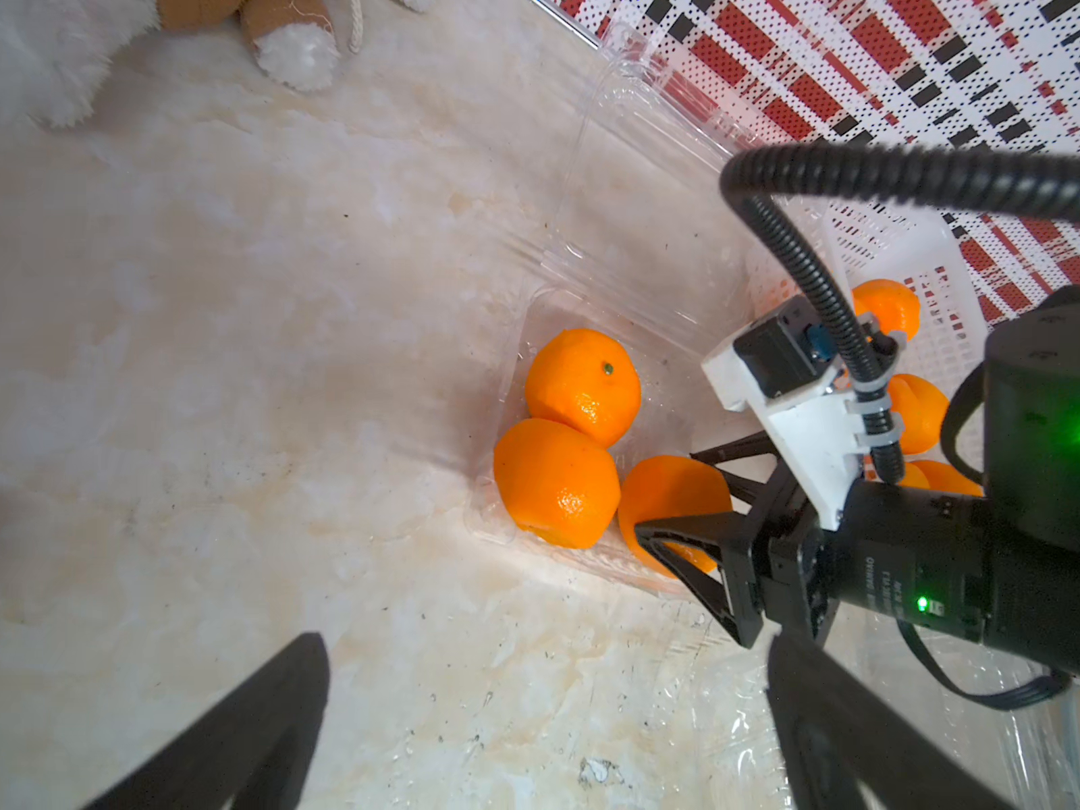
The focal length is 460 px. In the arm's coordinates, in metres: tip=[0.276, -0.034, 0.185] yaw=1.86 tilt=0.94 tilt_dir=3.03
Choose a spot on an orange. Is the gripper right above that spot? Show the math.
Orange: pixel (582, 381)
Where the gripper would land: (391, 616)
Error right in the image ≈ 0.086 m
Error up in the image ≈ 0.120 m
Image right, in the arm's axes = (cos(yaw), sin(yaw)) = (cos(1.86), sin(1.86)) = (-0.285, 0.958)
Image up, in the arm's axes = (-sin(yaw), cos(yaw)) = (-0.958, -0.285)
Move = error right × image right + error up × image up = 0.086 × (-0.285, 0.958) + 0.120 × (-0.958, -0.285) = (-0.139, 0.048) m
Goal = tip + move = (0.276, -0.034) + (-0.139, 0.048) = (0.137, 0.014) m
Length of the move = √((-0.139)² + 0.048²) = 0.147 m
Lined up (within 0.02 m)? 0.147 ≥ 0.02, so no
